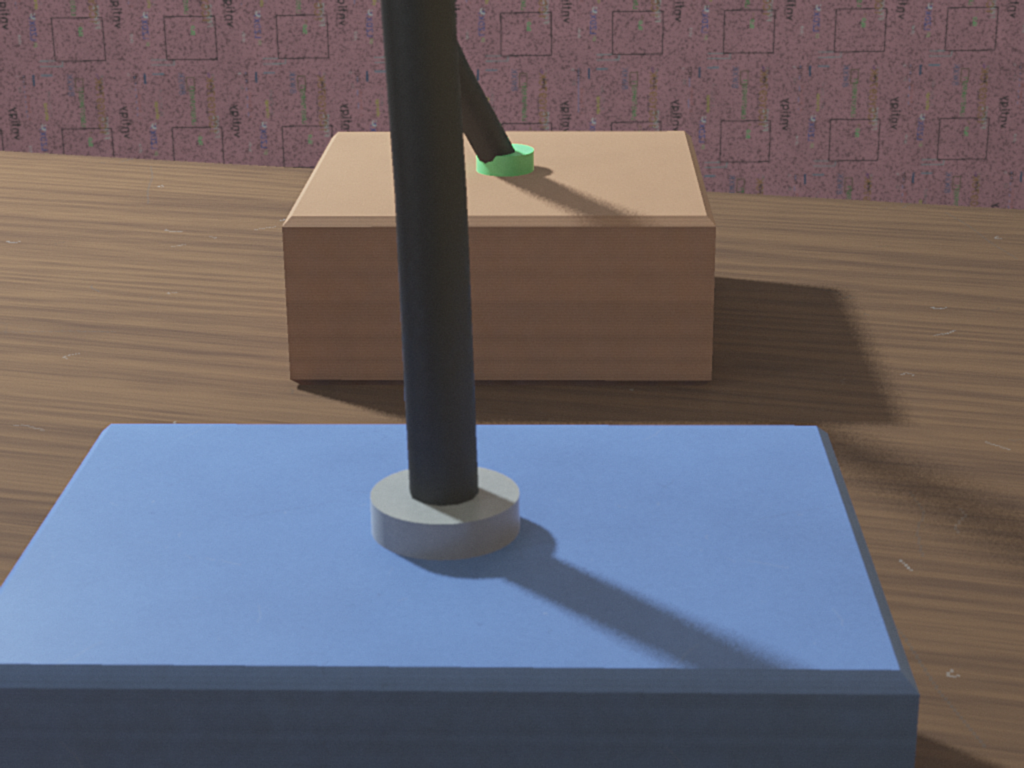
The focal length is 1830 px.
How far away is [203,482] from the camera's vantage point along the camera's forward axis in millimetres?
255

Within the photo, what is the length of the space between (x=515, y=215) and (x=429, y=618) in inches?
8.11

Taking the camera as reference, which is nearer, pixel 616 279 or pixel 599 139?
pixel 616 279

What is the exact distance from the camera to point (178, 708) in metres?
0.21

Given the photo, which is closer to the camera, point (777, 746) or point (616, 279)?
point (777, 746)

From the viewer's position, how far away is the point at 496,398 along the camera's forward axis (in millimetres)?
417

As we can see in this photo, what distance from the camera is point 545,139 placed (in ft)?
1.59

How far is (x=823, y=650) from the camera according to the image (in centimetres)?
20.8

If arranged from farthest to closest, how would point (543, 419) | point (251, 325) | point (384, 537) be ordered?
point (251, 325)
point (543, 419)
point (384, 537)

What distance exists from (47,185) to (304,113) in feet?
8.78

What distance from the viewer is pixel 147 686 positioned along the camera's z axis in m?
0.20

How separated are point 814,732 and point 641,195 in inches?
9.36

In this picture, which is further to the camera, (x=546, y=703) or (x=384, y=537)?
(x=384, y=537)

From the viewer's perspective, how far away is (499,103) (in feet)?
10.64

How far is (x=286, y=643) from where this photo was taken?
21.1cm

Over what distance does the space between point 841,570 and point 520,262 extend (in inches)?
7.73

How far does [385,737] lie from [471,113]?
25.2 cm

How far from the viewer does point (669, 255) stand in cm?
41.1

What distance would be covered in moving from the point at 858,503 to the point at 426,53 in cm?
17.3

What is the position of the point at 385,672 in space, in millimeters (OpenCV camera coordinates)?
(-14, 32, 205)

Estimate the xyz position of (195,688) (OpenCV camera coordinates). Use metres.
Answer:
(-0.035, 0.034, 0.205)

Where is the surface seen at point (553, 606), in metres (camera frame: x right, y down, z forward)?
(0.005, 0.027, 0.219)

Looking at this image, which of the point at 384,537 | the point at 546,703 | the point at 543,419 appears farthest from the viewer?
the point at 543,419
